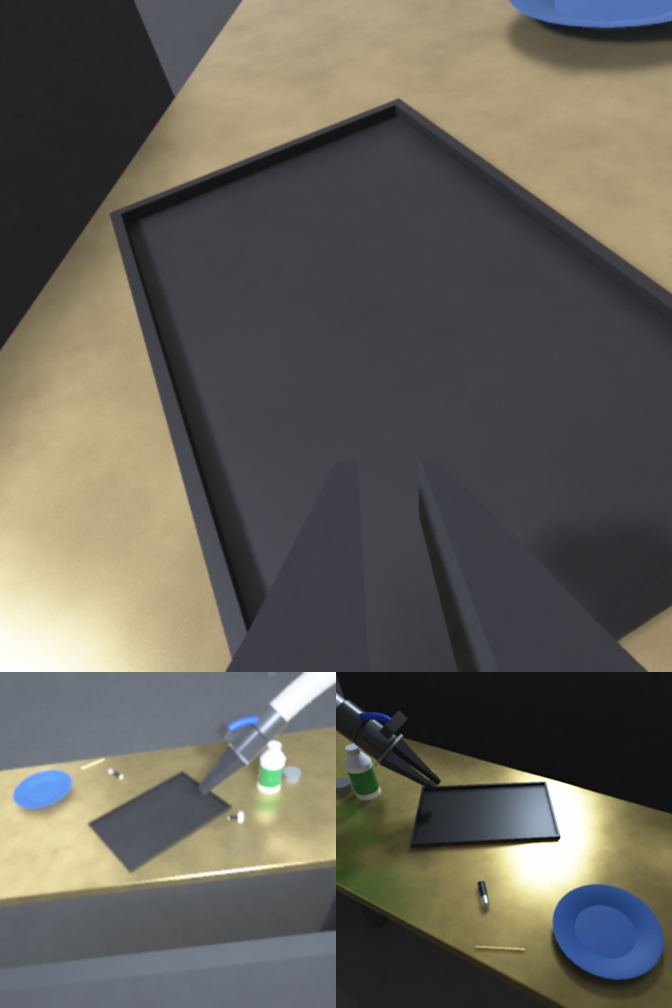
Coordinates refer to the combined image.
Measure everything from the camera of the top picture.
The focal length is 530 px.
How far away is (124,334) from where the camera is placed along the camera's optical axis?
0.271 meters

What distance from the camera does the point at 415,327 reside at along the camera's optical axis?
23.4cm

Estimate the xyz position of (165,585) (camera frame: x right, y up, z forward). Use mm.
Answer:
(-58, -86, 184)

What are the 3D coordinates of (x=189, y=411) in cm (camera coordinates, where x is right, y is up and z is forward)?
(-6.2, -3.2, 22.8)

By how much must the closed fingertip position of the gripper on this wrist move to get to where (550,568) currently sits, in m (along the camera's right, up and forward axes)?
(0.053, -0.033, 0.025)

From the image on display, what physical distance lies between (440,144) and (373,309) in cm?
13.6

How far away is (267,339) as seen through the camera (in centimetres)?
24.7

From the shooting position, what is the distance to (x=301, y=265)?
276 millimetres

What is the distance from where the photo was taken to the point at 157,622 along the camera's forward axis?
0.581 ft

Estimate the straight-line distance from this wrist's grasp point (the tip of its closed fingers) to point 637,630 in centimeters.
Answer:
8.7

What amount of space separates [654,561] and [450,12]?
477 mm

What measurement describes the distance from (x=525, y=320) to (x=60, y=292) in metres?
0.251

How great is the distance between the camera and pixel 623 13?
0.399 meters

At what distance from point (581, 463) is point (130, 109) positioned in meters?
0.965

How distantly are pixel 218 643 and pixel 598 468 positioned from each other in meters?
0.137

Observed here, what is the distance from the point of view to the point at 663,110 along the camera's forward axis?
0.312m

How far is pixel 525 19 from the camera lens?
43.2 centimetres

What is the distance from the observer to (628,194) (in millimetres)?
270

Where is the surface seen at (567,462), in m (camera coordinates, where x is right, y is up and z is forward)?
(0.080, -0.044, 0.181)

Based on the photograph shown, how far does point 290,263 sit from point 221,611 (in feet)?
0.555
